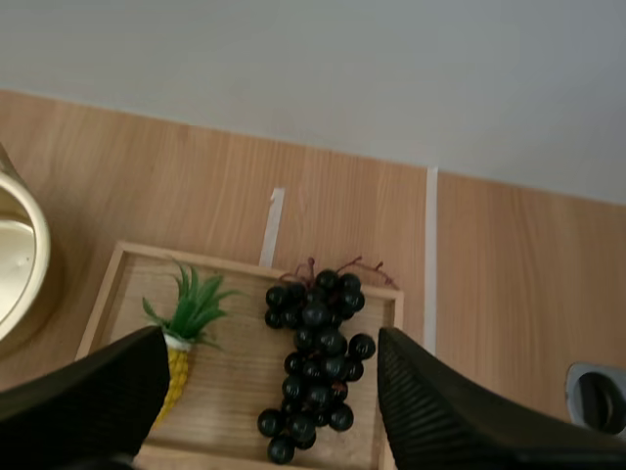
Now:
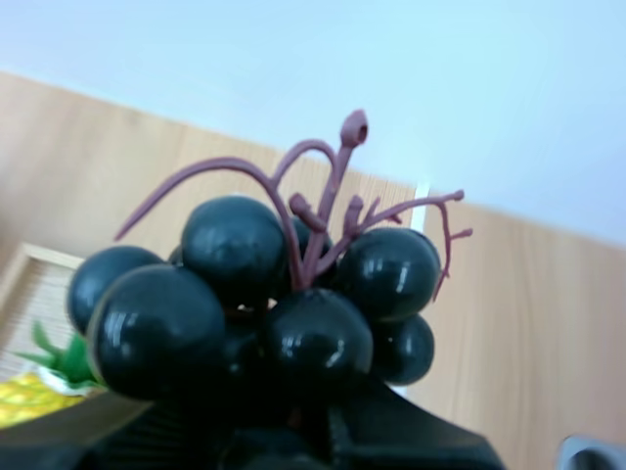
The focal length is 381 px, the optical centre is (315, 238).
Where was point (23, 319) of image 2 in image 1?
[124, 301]
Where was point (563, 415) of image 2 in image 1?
[569, 345]
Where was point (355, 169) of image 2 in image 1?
[374, 158]
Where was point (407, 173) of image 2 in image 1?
[418, 156]
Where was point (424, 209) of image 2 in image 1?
[436, 187]
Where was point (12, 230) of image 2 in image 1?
[102, 232]
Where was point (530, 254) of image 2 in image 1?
[530, 215]
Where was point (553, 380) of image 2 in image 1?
[558, 318]
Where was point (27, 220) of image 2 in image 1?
[113, 223]
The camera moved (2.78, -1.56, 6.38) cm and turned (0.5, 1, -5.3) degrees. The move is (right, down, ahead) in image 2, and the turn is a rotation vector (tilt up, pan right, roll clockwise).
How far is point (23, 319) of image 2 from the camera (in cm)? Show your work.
Match in image 1: (124, 301)
Lens distortion: small
Without the rotation = (124, 301) rotated by (-0.5, -1, 5.3) degrees = (110, 287)
Disparity in x = 110 - 23 = 87 px
Pixels from centre = 110 - 315 = -205 px
Depth = (focal length · move right - pixels from centre · move ahead) / disparity = (381 · 2.78 - (-205) · 6.38) / 87 = (1059.18 - (-1307.9)) / 87 = 2367.08 / 87 = 27.2 cm
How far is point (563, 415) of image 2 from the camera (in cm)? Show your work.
Match in image 1: (569, 345)
Lens distortion: small
Without the rotation = (569, 345) rotated by (-0.5, -1, 5.3) degrees = (549, 370)
Disparity in y = 370 - 415 = -45 px
Pixels from centre = 370 - 238 = 132 px
Depth = (focal length · move down - pixels from centre · move ahead) / disparity = (381 · (-1.56) - 132 · 6.38) / (-45) = (-594.36 - 842.16) / (-45) = -1436.52 / (-45) = 31.9 cm
